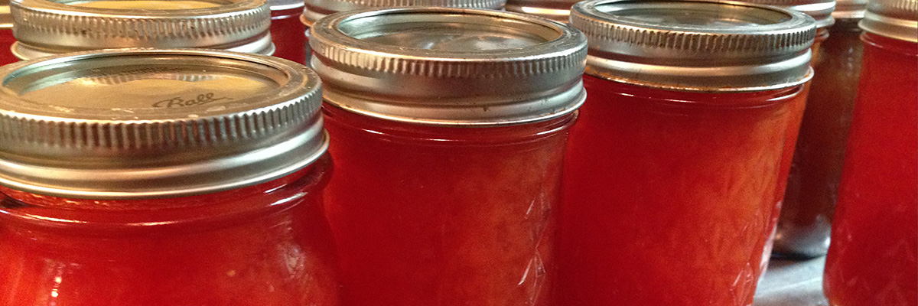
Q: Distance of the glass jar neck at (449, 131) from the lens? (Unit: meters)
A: 0.289 meters.
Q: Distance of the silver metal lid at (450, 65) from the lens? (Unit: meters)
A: 0.279 meters.
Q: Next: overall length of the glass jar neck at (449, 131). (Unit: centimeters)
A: 6.3 centimeters.
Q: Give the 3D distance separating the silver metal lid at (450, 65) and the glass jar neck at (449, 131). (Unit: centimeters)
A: 1.9 centimeters.
